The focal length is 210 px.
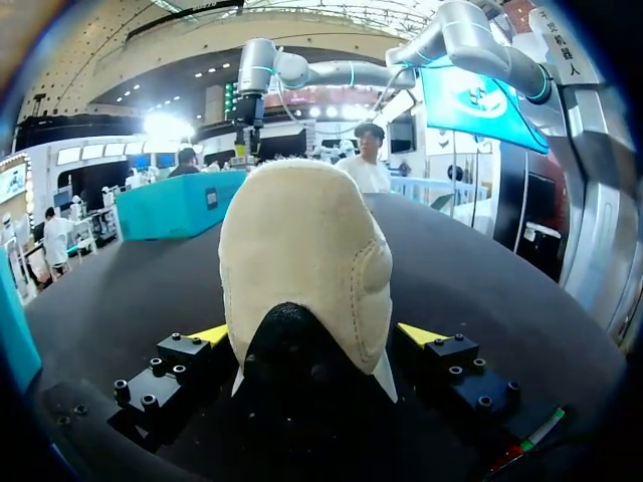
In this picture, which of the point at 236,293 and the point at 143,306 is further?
the point at 143,306

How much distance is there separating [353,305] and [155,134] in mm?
6988

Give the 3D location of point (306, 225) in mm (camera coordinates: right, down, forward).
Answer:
(-4, -6, 63)

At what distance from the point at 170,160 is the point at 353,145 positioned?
5.551 m

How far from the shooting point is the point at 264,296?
0.065 meters

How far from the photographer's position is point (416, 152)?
4.692 meters

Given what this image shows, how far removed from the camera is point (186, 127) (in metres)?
5.107

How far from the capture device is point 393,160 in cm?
532.8

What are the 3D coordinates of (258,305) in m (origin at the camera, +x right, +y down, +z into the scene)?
(-0.019, 0.019, 0.064)

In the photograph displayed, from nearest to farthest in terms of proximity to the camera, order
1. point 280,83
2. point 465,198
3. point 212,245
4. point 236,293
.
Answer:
point 236,293
point 212,245
point 280,83
point 465,198

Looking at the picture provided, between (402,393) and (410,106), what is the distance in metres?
6.119

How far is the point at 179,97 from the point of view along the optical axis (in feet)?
13.575

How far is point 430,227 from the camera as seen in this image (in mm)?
421

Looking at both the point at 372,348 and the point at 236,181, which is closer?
the point at 372,348

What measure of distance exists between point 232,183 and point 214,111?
6.688 metres

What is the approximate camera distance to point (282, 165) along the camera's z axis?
0.204 ft

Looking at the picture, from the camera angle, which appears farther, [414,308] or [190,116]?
[190,116]

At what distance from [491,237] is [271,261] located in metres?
2.113

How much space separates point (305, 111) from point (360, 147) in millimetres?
5408

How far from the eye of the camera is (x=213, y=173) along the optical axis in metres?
0.478

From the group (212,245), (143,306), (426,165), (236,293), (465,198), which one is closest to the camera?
(236,293)

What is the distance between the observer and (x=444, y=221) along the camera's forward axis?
468 mm

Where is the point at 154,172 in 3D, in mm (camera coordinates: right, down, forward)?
(-4762, -2125, 4480)
